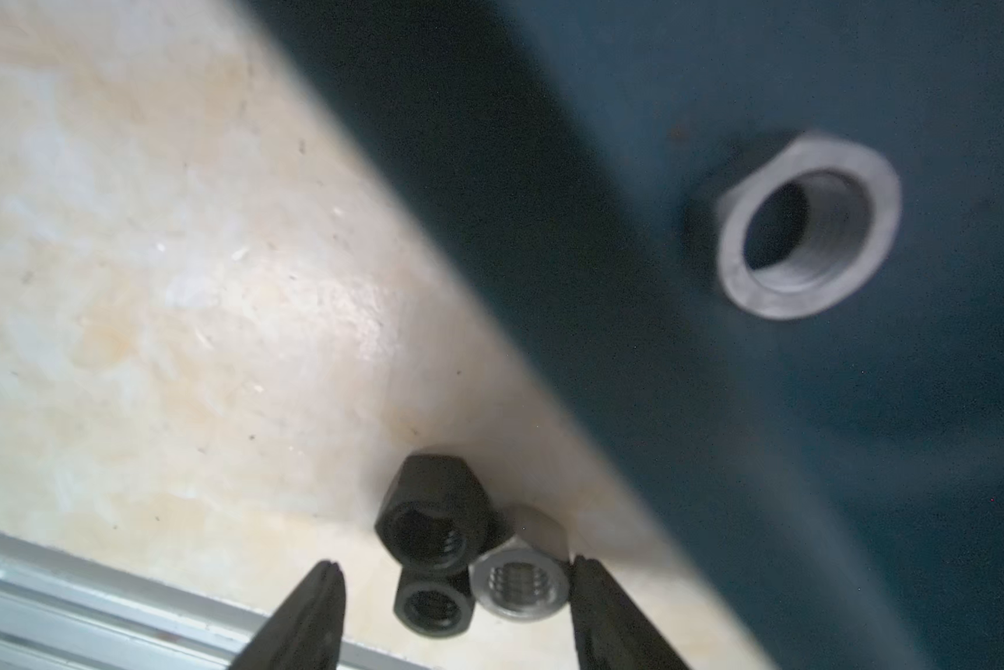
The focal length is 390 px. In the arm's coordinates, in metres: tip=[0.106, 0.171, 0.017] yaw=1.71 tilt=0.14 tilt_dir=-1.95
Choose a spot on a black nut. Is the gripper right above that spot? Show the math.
Black nut: at (432, 520)
Where the gripper would land: (461, 565)
Gap right in the image ≈ -0.007 m
Gap up in the image ≈ 0.008 m
Image right, in the arm's axes = (cos(yaw), sin(yaw)) = (cos(1.71), sin(1.71)) = (-0.139, 0.990)
Image up, in the arm's axes = (-sin(yaw), cos(yaw)) = (-0.990, -0.139)
Move = gap right × image right + gap up × image up = -0.007 × (-0.139, 0.990) + 0.008 × (-0.990, -0.139) = (-0.007, -0.008) m
Goal = tip + move = (0.106, 0.171) + (-0.007, -0.008) = (0.099, 0.163) m
Distance to move = √((-0.007)² + (-0.008)²) = 0.011 m
Lined up (within 0.02 m)? 0.011 < 0.02, so yes
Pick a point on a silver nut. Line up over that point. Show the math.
Silver nut: at (518, 576)
Where the gripper would land: (461, 565)
Gap right in the image ≈ 0.014 m
Gap up in the image ≈ -0.007 m
Image right, in the arm's axes = (cos(yaw), sin(yaw)) = (cos(1.71), sin(1.71)) = (-0.139, 0.990)
Image up, in the arm's axes = (-sin(yaw), cos(yaw)) = (-0.990, -0.139)
Move = gap right × image right + gap up × image up = 0.014 × (-0.139, 0.990) + (-0.007) × (-0.990, -0.139) = (0.005, 0.015) m
Goal = tip + move = (0.106, 0.171) + (0.005, 0.015) = (0.111, 0.186) m
Distance to move = √(0.005² + 0.015²) = 0.016 m
Lined up already (within 0.02 m)? 0.016 < 0.02, so yes
